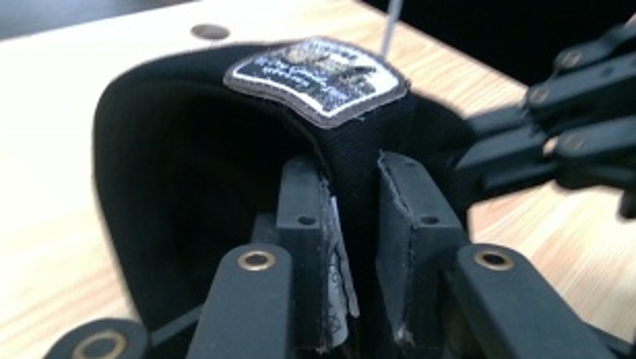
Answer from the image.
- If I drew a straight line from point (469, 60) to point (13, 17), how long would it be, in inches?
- 70.3 in
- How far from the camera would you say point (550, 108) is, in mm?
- 165 mm
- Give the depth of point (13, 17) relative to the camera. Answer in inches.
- 64.4 in
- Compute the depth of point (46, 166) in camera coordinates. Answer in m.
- 0.337 m
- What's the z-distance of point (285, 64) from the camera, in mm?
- 100 mm
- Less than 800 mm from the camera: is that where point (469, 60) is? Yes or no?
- yes
